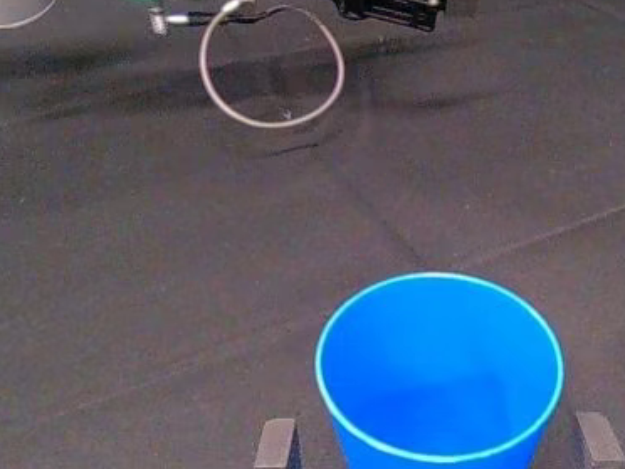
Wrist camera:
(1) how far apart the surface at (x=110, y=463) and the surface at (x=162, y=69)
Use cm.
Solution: About 34 cm.
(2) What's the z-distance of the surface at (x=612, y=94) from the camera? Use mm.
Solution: About 435 mm.
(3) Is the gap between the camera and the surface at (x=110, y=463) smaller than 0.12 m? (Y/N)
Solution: N.
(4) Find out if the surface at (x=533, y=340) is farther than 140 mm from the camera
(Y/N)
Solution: Y.
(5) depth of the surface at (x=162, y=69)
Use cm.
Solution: About 52 cm.
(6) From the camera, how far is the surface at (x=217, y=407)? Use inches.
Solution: About 10 in.
